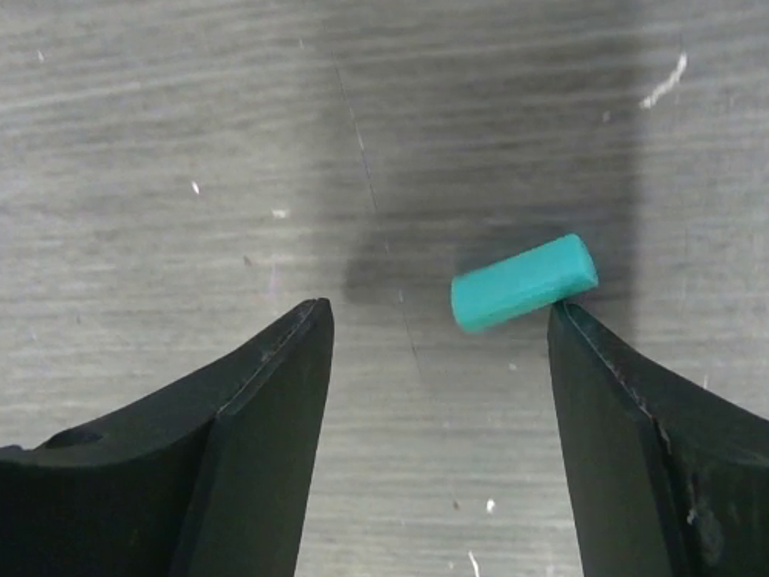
Prompt: How wide should I open the fingers to get around the small teal pen cap seen at (504, 290)?
A. 12 mm B. 23 mm
Response: A

Prompt: Need the small teal pen cap seen at (504, 290)'s length.
A. 32 mm B. 14 mm C. 7 mm
Response: A

